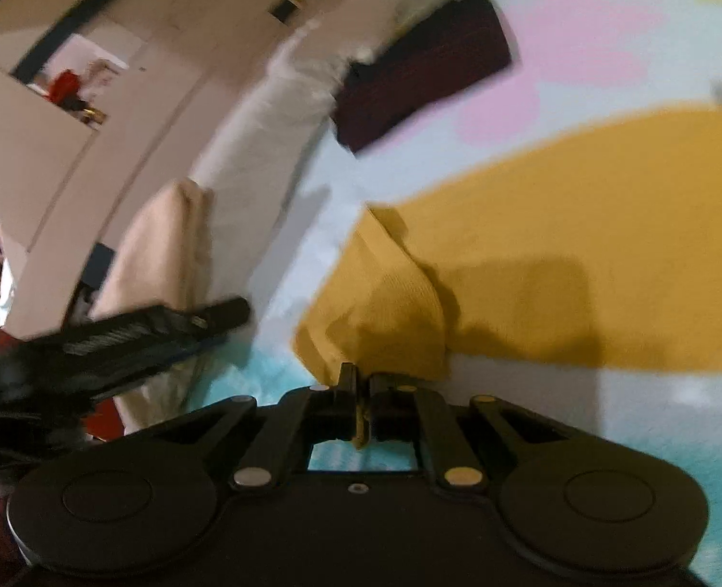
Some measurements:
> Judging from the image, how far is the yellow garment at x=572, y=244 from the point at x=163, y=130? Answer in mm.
667
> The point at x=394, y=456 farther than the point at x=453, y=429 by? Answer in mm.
55
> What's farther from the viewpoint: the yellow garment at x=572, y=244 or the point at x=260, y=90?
point at x=260, y=90
